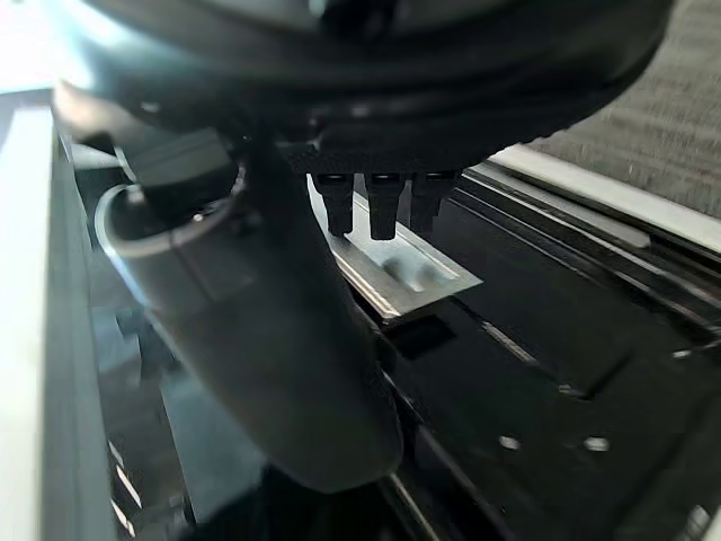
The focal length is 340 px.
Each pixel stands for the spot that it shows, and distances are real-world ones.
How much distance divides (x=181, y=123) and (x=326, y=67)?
2.1 cm

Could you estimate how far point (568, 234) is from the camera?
0.32 m

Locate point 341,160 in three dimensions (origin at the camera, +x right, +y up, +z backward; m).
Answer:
(-0.004, 0.023, -0.066)

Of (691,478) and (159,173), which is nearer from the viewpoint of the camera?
(159,173)

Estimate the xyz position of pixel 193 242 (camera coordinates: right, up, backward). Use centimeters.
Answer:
(-2.3, 0.5, -4.5)

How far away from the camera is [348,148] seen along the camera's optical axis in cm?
5.9

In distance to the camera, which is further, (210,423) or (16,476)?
(210,423)

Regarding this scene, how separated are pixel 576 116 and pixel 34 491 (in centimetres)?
17.4

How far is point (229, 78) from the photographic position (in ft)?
0.14

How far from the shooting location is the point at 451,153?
6.7cm

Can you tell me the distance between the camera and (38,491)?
0.10 meters

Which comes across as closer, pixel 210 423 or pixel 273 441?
pixel 273 441

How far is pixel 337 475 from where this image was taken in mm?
79

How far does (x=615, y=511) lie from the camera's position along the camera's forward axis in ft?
0.49

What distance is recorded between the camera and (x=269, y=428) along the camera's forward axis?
0.06 meters

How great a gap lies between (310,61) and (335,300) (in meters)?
0.04

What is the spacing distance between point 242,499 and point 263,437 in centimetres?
9.2

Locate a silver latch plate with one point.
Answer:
[395,272]
